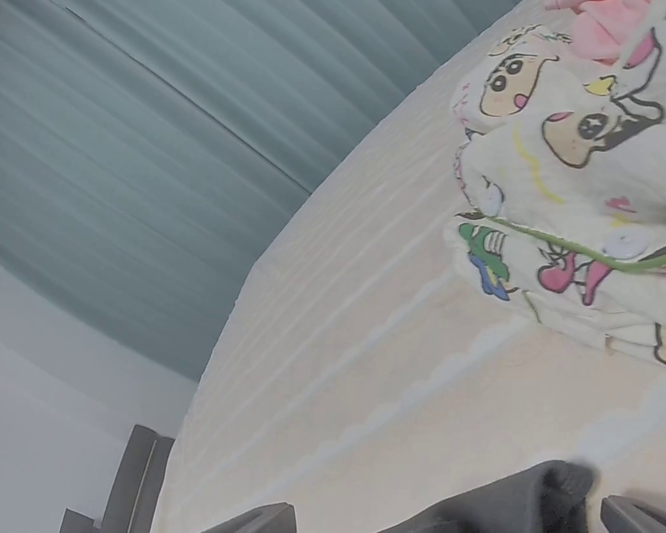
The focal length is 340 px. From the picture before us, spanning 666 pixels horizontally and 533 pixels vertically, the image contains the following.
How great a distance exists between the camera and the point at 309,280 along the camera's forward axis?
0.53 metres

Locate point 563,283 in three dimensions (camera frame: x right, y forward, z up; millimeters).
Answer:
(82, 103, -3)

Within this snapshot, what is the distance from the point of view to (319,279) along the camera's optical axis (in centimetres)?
48.2

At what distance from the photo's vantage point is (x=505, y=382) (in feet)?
0.43

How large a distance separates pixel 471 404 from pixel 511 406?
2.3 cm

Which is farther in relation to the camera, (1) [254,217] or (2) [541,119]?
(1) [254,217]

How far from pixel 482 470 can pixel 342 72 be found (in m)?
1.51

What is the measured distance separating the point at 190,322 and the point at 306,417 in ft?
6.96

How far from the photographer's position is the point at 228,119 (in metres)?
1.50

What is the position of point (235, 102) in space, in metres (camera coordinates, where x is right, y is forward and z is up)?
(-0.438, 1.457, 0.698)

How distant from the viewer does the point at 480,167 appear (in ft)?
0.52

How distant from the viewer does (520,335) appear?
14.1cm

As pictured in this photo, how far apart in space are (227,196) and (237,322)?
941 mm

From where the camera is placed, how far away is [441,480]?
127mm

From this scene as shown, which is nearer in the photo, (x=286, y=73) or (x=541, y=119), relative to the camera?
(x=541, y=119)

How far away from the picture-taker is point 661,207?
0.210ft

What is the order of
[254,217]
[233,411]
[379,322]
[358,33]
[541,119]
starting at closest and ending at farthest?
1. [541,119]
2. [379,322]
3. [233,411]
4. [358,33]
5. [254,217]

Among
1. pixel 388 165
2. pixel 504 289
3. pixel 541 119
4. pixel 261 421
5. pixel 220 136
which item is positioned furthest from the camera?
pixel 220 136

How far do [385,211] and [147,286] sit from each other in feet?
6.64

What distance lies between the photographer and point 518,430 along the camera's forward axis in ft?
0.36

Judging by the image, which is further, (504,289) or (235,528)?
(504,289)

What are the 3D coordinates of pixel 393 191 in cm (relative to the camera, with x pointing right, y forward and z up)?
(7.8, 45.7, 10.3)

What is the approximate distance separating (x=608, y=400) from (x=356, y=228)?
415 millimetres
